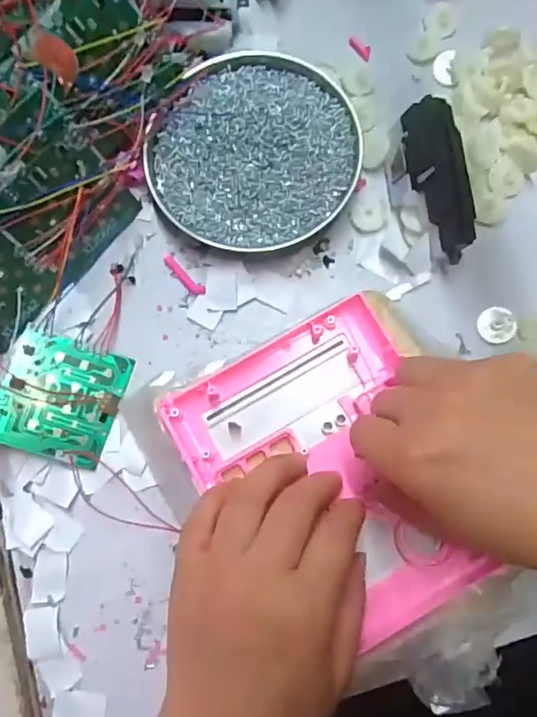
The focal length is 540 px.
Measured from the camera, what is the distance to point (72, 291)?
13.73 inches

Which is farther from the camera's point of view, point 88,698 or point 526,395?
point 88,698

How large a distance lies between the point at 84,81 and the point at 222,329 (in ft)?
0.55

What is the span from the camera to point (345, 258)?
1.164 ft

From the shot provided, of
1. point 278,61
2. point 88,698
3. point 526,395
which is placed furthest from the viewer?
point 278,61

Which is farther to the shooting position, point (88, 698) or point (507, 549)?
point (88, 698)

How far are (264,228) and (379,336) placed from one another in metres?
0.11

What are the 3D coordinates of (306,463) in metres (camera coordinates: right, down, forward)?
(0.021, 0.058, 0.299)

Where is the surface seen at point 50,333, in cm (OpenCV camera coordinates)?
(-13.5, -1.5, 33.5)

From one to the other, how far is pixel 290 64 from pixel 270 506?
28.7cm

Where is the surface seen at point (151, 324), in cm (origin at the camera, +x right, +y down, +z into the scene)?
(-7.6, -2.2, 35.0)

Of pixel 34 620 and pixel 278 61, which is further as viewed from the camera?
pixel 278 61

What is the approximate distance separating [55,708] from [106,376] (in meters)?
0.19

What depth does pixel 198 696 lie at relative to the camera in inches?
8.87

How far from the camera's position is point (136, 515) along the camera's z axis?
326 millimetres

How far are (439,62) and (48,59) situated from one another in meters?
0.25

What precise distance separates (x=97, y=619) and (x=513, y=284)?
327 millimetres

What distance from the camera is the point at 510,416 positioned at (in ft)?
0.69

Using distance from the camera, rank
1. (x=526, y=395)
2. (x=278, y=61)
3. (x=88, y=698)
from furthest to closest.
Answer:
(x=278, y=61) → (x=88, y=698) → (x=526, y=395)

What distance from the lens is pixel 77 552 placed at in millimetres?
326

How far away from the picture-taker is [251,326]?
1.144 feet

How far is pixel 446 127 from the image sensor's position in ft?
1.09

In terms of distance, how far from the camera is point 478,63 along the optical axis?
0.37m
